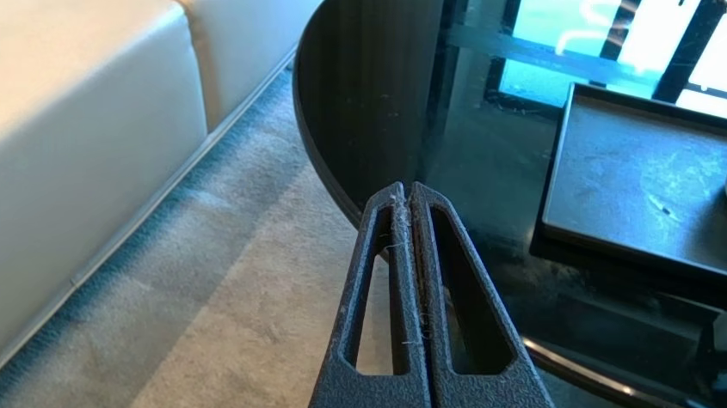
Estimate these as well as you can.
Estimate how far from the lens the tray at x=634, y=182 is.
a) 55 cm b) 35 cm
=> a
Okay, the point at x=310, y=275 versus the point at x=60, y=233: which one's closer to the camera?
a) the point at x=310, y=275 b) the point at x=60, y=233
=> b
Give the 3D distance separating the point at x=234, y=351 and the point at x=52, y=380.
a) 28 cm b) 14 cm
=> a
Relative to the camera, is the point at x=210, y=159 nearer than the point at x=52, y=399?
a) Yes b) No
=> b
Would you say the point at x=52, y=380 sits under 60 cm away from the camera?
a) No b) Yes
=> a
Say the depth of the point at x=234, y=351.
a) 89 cm b) 856 cm c) 190 cm d) 403 cm
=> a
Not the pixel distance, the real one: how far is the tray at x=634, y=182 from the point at x=60, y=233?
a) 70 cm b) 40 cm
=> a
Find the distance between the point at x=309, y=317 and the camera.
a) 206 cm b) 139 cm c) 94 cm
=> c
